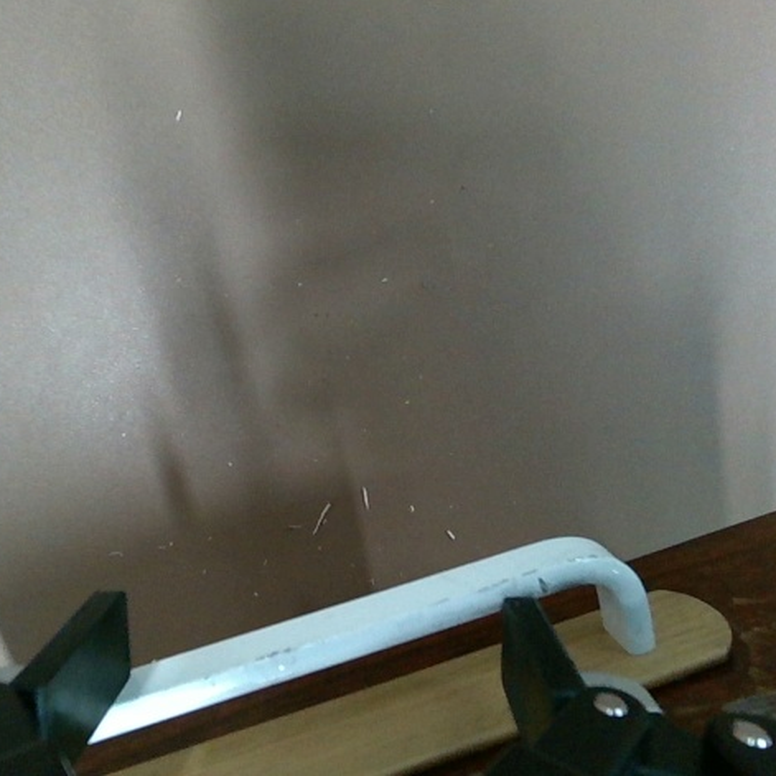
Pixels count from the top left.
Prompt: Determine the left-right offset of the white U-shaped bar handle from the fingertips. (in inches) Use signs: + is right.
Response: -0.7

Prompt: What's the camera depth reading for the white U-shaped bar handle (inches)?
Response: 5.6

